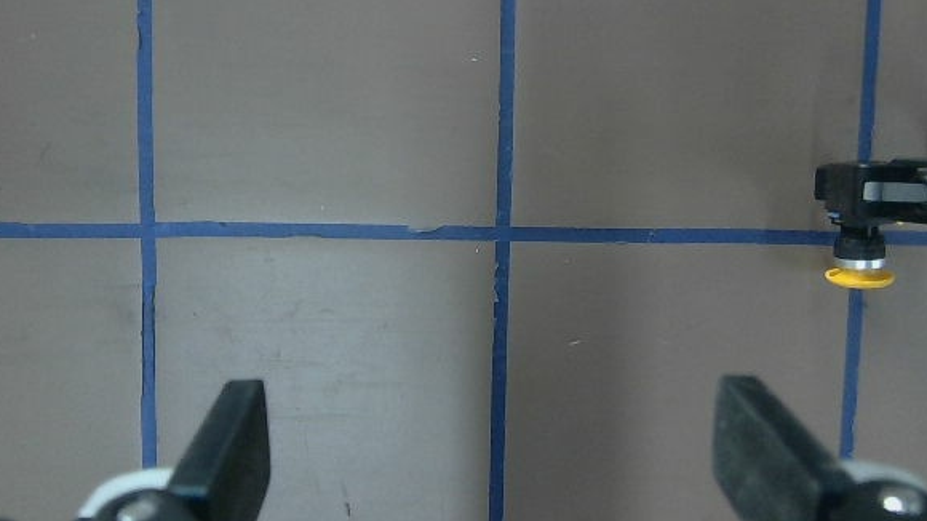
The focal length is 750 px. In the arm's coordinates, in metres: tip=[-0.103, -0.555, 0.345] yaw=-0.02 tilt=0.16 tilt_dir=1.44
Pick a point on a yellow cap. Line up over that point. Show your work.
Yellow cap: at (847, 278)
Where the gripper would land: (457, 245)
Gap right in the picture ≈ 0.245 m
Gap up in the picture ≈ -0.023 m
Picture right, in the arm's axes = (cos(yaw), sin(yaw)) = (cos(-0.02), sin(-0.02)) = (1.000, -0.020)
Picture up, in the arm's axes = (-sin(yaw), cos(yaw)) = (0.020, 1.000)
Move = gap right * picture right + gap up * picture up = 0.245 * (1.000, -0.020) + (-0.023) * (0.020, 1.000) = (0.245, -0.028) m
New position = tip + move = (-0.103, -0.555) + (0.245, -0.028) = (0.142, -0.583) m
Distance to move = sqrt(0.245^2 + (-0.028)^2) = 0.247 m
Lined up to begin with (within 0.02 m)? 0.247 >= 0.02, so no
